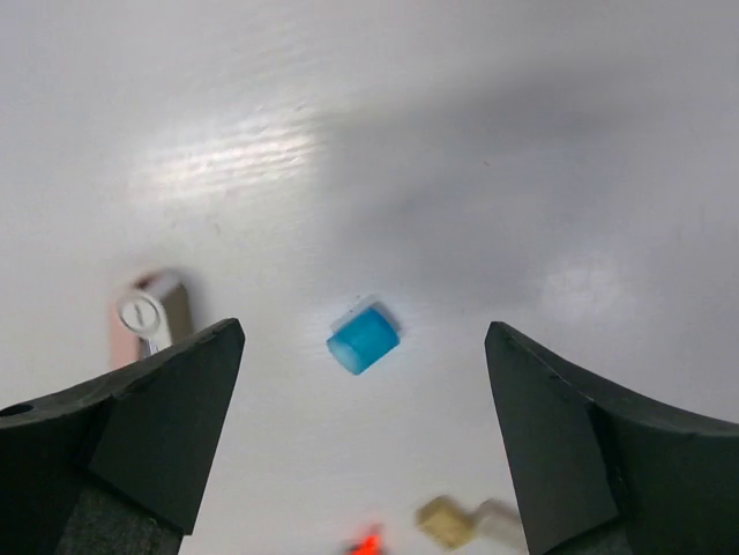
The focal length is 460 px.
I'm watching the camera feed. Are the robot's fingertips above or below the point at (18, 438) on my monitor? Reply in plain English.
In the picture, the robot's fingertips are above the point at (18, 438).
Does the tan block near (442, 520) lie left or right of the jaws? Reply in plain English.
My answer: right.
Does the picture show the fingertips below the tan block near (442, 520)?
No.
